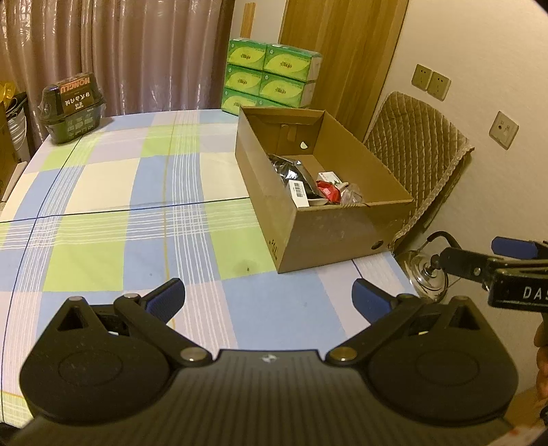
point (112, 32) distance to camera (mm):
974
point (211, 71) depth estimate (mm):
1400
range to point (459, 257) (mm):
160
point (231, 80) depth estimate (mm):
707
point (242, 225) camera depth (mm):
446
sensor-to-point (118, 307) distance (mm):
79
